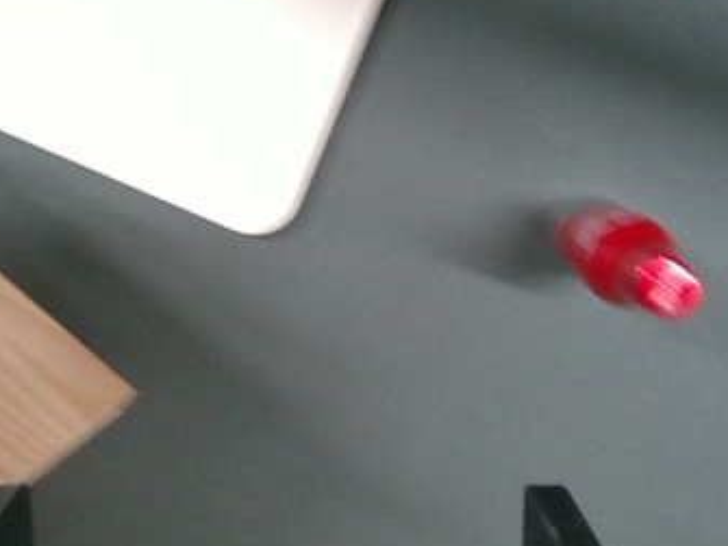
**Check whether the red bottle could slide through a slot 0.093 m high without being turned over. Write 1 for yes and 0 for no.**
0

